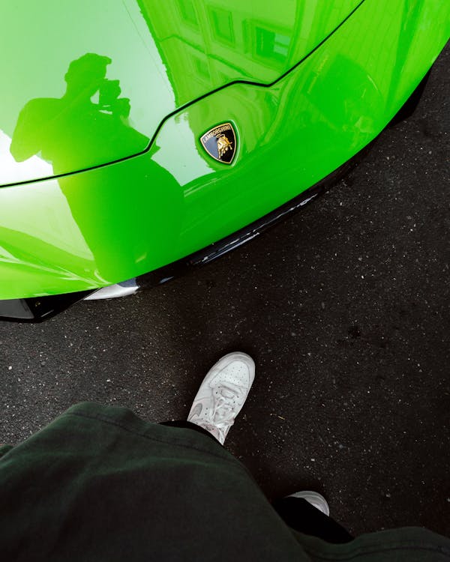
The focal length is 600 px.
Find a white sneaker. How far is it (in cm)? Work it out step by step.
Pixel: (223, 394)
Endpoints: (205, 428), (244, 353)
Size in the image = √((244 - 205)² + (428 - 353)²) = 85 px
True size ≈ 20.4 cm
Distance = focal length · true size / size in the image = 600 · 20.4 / 85 = 144.0 cm
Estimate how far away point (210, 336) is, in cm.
148.3
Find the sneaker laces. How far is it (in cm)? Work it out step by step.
Pixel: (224, 410)
Endpoints: (215, 428), (235, 384)
Size in the image = √((235 - 215)² + (428 - 384)²) = 48 px
True size ≈ 11.5 cm
Distance = focal length · true size / size in the image = 600 · 11.5 / 48 = 143.8 cm
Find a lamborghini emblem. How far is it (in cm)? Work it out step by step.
Pixel: (220, 142)
Endpoints: (217, 125), (225, 163)
Size in the image = √((225 - 217)² + (163 - 125)²) = 39 px
True size ≈ 6.2 cm
Distance = focal length · true size / size in the image = 600 · 6.2 / 39 = 95.4 cm
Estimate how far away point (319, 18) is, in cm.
95.7
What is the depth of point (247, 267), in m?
1.47
